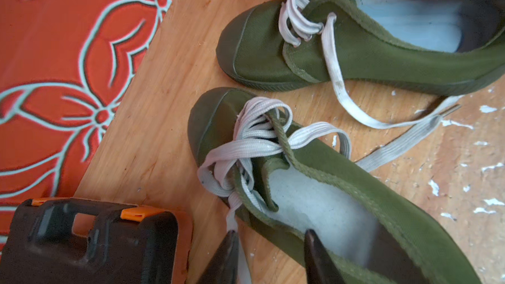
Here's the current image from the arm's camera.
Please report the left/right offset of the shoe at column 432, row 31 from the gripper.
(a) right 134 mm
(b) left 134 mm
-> (a)
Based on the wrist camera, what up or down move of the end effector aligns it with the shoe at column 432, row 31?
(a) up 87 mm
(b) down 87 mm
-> (a)
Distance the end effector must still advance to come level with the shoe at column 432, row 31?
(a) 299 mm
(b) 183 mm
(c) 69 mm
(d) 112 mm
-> (d)
